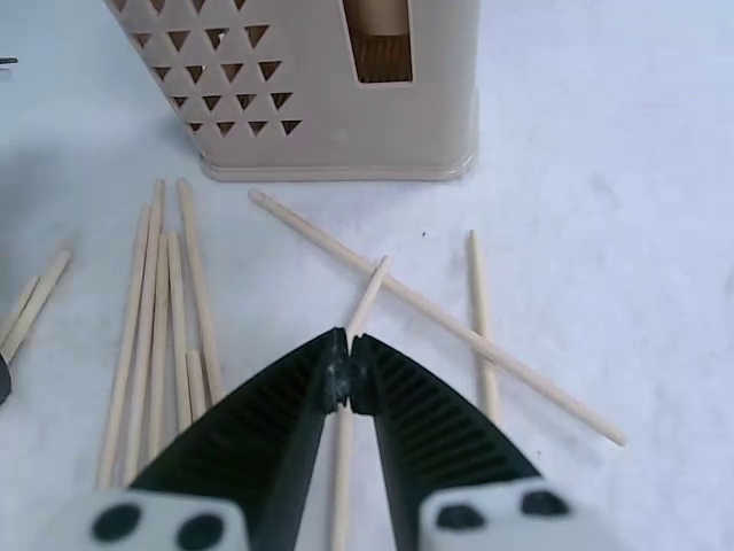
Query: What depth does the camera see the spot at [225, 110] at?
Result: about 0.234 meters
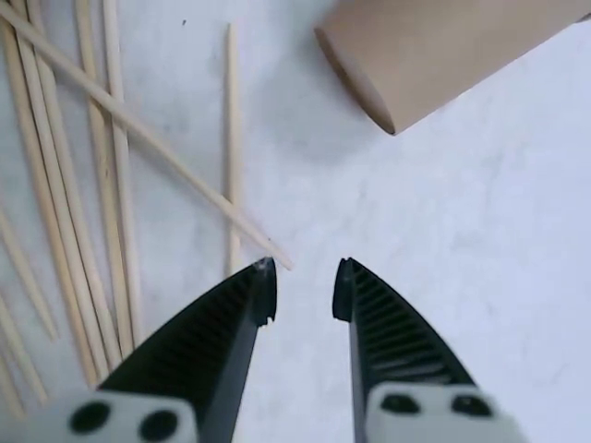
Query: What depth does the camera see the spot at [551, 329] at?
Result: about 0.208 meters
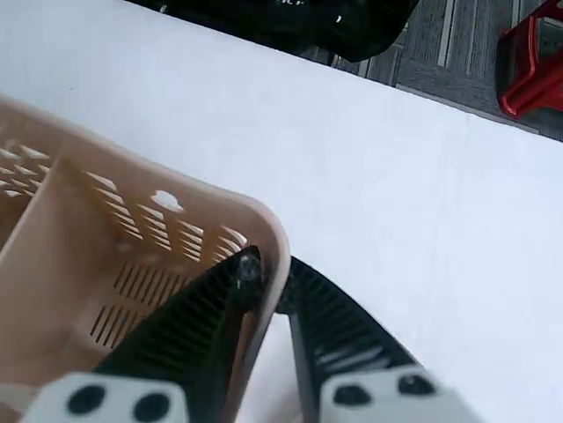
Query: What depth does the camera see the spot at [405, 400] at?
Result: about 0.074 meters
